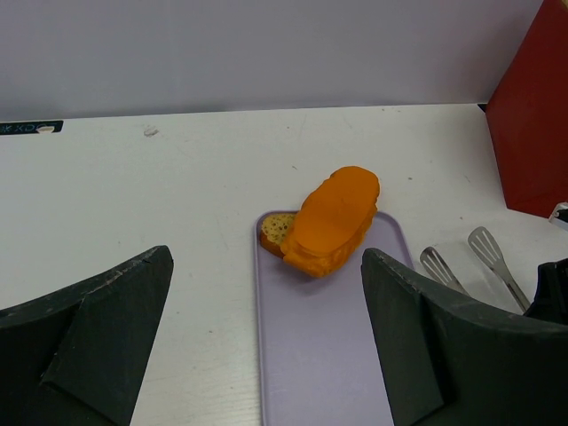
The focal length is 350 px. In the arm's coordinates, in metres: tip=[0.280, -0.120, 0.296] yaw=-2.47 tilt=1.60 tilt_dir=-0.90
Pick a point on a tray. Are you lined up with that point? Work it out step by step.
Tray: pixel (320, 367)
Going straight down, the gripper lands at: (240, 408)
Offset right in the picture ≈ 0.088 m
Offset up in the picture ≈ 0.043 m
Picture right, in the arm's axes = (cos(yaw), sin(yaw)) = (cos(-2.47), sin(-2.47)) = (-0.783, -0.622)
Picture up, in the arm's axes = (-sin(yaw), cos(yaw)) = (0.622, -0.783)
Move = offset right × picture right + offset up × picture up = 0.088 × (-0.783, -0.622) + 0.043 × (0.622, -0.783) = (-0.042, -0.088) m
Target = tip + move = (0.280, -0.120) + (-0.042, -0.088) = (0.238, -0.208) m
Length of the move = √((-0.042)² + (-0.088)²) = 0.098 m
Lined up (within 0.02 m)? 0.098 ≥ 0.02, so no
